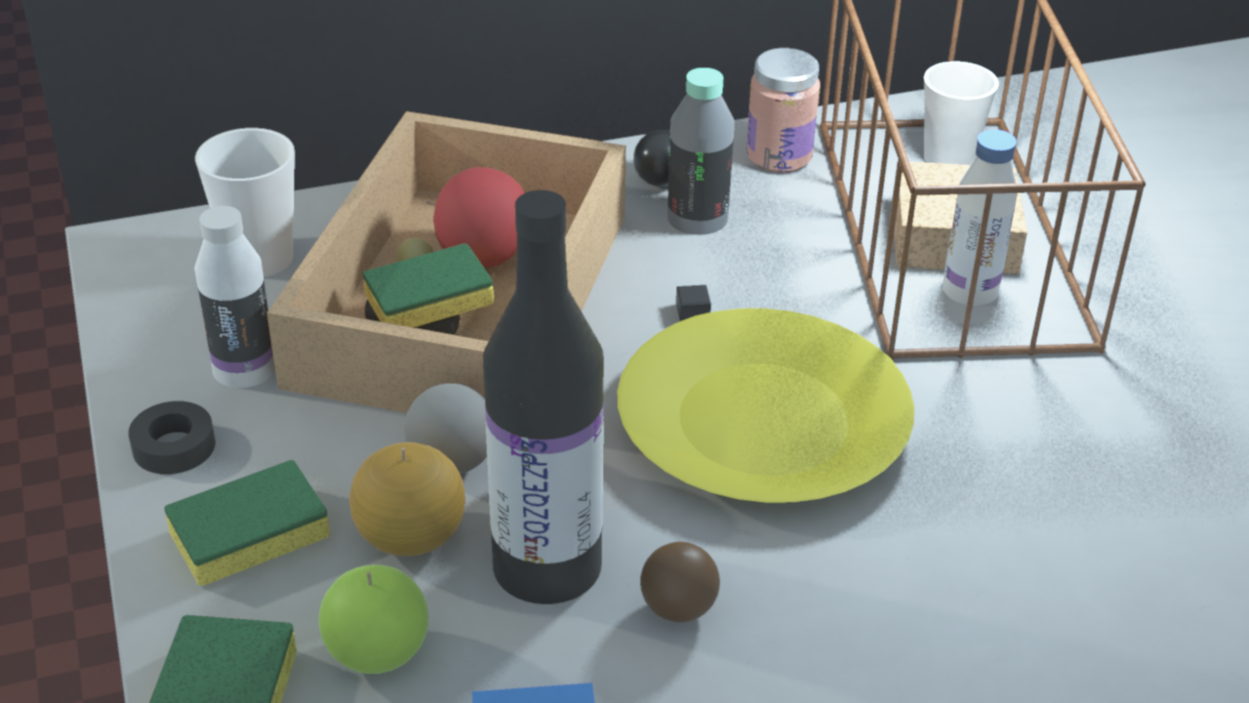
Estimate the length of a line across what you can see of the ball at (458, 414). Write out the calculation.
Actual span: about 5.0 cm
Edges: (438, 449), (473, 390)
Span in the image = sqrt((473 - 438)^2 + (449 - 390)^2) = 69 px
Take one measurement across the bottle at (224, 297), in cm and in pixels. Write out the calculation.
Actual span: about 4.7 cm
Edges: (200, 301), (264, 291)
Span in the image = sqrt((264 - 200)^2 + (301 - 291)^2) = 65 px
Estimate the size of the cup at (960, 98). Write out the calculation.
Actual span: about 9.4 cm
Edges: (958, 164), (962, 63)
Span in the image = sqrt((962 - 958)^2 + (164 - 63)^2) = 101 px
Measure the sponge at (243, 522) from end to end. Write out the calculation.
Actual span: about 10.1 cm
Edges: (177, 548), (316, 494)
Span in the image = sqrt((316 - 177)^2 + (548 - 494)^2) = 149 px
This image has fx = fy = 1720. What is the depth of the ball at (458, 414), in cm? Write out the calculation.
Depth = focal length * actual span / span in the image = 1720 * 5.0 / 69 = 124.6 cm
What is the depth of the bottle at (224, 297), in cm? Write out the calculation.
Depth = focal length * actual span / span in the image = 1720 * 4.7 / 65 = 124.4 cm
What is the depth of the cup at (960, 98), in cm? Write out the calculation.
Depth = focal length * actual span / span in the image = 1720 * 9.4 / 101 = 160.1 cm
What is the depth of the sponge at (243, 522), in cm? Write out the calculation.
Depth = focal length * actual span / span in the image = 1720 * 10.1 / 149 = 116.6 cm
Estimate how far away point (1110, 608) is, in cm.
117.2
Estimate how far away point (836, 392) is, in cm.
133.8
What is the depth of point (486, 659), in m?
1.129
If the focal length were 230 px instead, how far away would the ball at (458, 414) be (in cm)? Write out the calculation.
Depth = focal length * actual span / span in the image = 230 * 5.0 / 69 = 16.7 cm
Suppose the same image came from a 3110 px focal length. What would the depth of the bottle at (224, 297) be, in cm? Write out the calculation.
Depth = focal length * actual span / span in the image = 3110 * 4.7 / 65 = 224.9 cm
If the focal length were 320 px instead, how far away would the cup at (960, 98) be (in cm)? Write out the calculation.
Depth = focal length * actual span / span in the image = 320 * 9.4 / 101 = 29.8 cm
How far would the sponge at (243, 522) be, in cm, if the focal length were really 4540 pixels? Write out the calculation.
Depth = focal length * actual span / span in the image = 4540 * 10.1 / 149 = 307.7 cm
